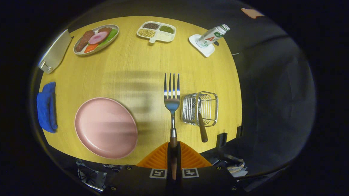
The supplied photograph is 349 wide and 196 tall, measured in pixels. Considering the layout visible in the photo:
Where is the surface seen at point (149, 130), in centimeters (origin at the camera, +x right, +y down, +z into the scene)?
(-8.0, 11.7, 28.7)

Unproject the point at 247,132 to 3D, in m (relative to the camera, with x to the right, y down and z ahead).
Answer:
(0.657, 0.343, 0.645)

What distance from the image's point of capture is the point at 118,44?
10.94 inches

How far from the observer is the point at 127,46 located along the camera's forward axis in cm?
29.2

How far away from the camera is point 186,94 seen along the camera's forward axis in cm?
35.7

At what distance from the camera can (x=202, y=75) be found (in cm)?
40.1

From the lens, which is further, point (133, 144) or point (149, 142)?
point (149, 142)

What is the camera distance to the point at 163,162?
78 mm

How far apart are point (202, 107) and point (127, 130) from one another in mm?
280

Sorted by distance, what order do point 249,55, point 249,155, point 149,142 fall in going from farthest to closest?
1. point 249,155
2. point 249,55
3. point 149,142

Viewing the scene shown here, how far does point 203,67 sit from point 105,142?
1.650 feet

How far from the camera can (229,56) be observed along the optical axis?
530 mm

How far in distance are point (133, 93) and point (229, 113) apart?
18.30 inches

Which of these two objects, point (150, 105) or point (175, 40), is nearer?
point (150, 105)

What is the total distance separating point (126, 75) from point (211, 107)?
35.6 centimetres

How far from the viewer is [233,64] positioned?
1.744 ft

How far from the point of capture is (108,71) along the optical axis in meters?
0.261
